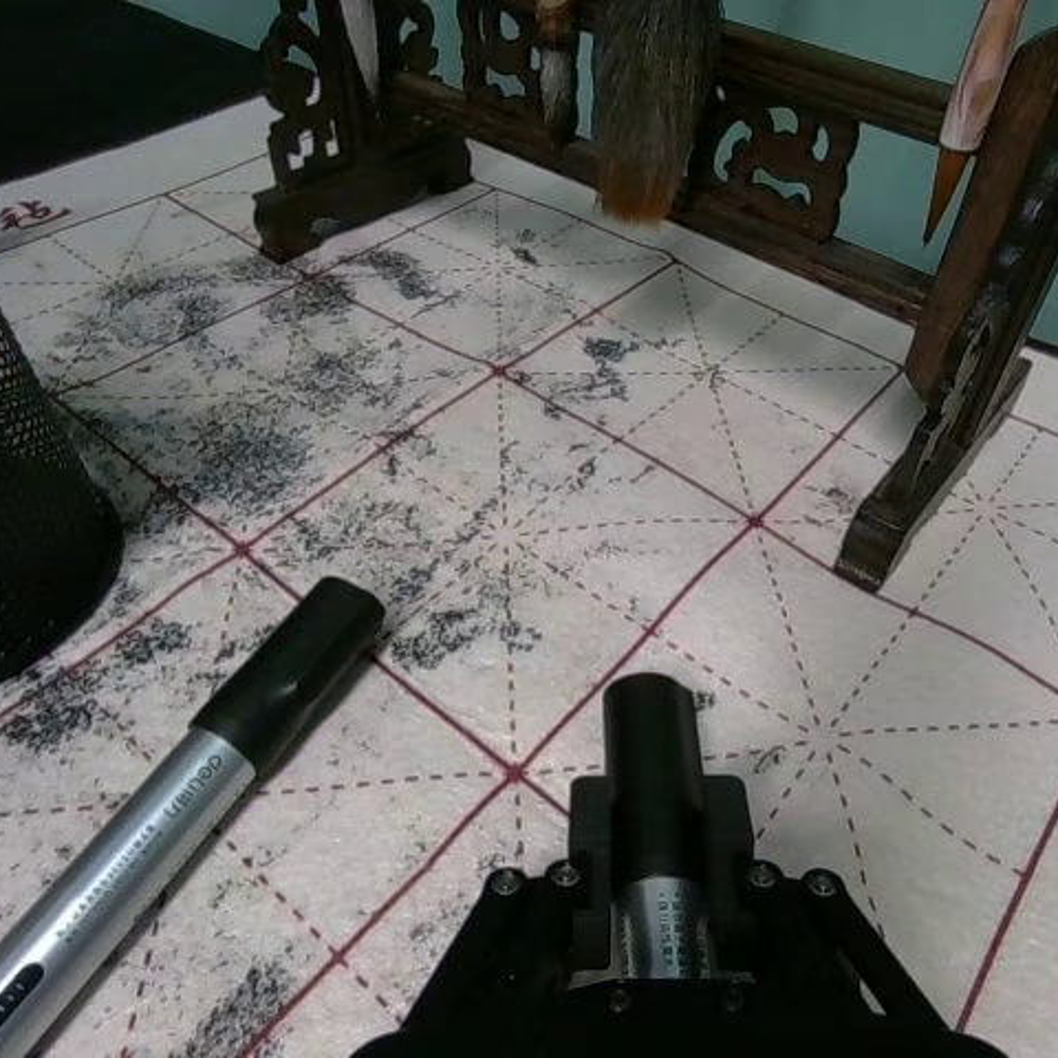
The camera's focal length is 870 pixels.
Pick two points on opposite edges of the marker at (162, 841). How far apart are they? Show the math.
Physical span: about 1.6 cm
Edge pixels: (123, 807), (185, 861)
Span in the image = sqrt((185 - 123)^2 + (861 - 807)^2) = 82 px
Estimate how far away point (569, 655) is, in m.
0.21
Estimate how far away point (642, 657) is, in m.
0.21
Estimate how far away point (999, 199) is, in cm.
19.5
